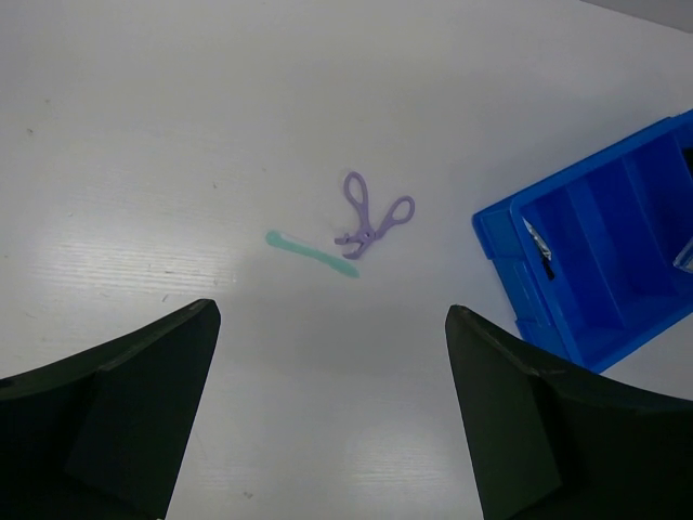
For this image, determine the depth of the spot at (260, 440). I need it in mm.
Answer: approx. 426mm
how far away is the mint-green stick at (311, 254) from the camera in this shot
I need it in mm.
Answer: approx. 445mm
How long would a straight line from the spot at (20, 501) to the mint-green stick at (311, 254) be, in mm?
Answer: approx. 384mm
When you look at this picture and think about how far things are from the camera, which would you say is nearer, the spot at (466, 380) or the spot at (353, 297)?
Answer: the spot at (466, 380)
For this image, is the camera closer to the spot at (643, 480) or not, when compared with the spot at (449, 99)?
Answer: yes
